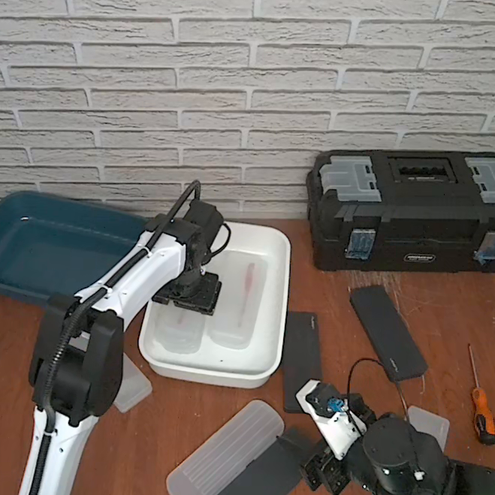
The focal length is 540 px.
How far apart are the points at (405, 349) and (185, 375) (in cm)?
41.9
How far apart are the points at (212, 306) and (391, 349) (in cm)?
35.6
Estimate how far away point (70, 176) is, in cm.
119.4
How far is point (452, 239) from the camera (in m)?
1.042
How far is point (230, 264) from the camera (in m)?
1.096
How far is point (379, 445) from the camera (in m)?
0.566
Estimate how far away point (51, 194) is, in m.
1.219
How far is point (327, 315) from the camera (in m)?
1.073
